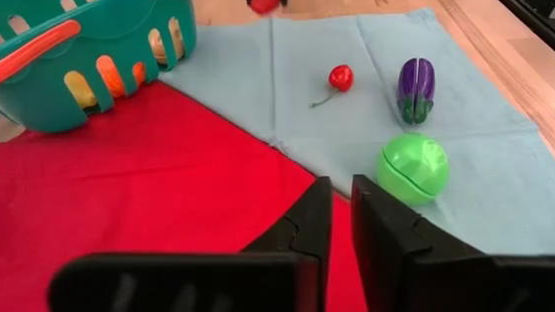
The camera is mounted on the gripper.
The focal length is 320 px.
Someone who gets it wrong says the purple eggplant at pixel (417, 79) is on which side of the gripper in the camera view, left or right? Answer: left
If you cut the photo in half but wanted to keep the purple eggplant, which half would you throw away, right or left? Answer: left
